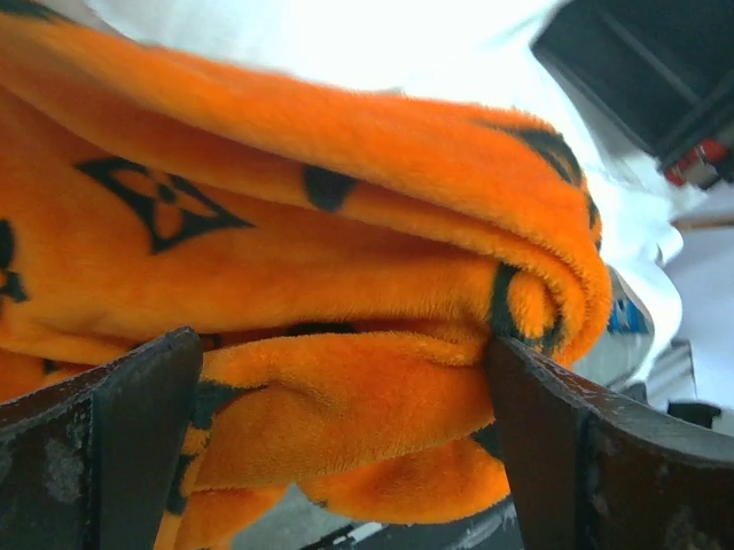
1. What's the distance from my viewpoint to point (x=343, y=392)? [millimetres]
122 millimetres.
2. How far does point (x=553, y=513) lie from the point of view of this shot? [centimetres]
9.5 centimetres.
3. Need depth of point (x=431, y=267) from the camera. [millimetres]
126 millimetres.
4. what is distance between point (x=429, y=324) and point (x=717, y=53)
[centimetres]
12.9 centimetres.
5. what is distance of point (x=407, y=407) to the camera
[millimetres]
126 millimetres.
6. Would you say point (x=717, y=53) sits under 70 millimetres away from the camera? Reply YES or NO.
NO.
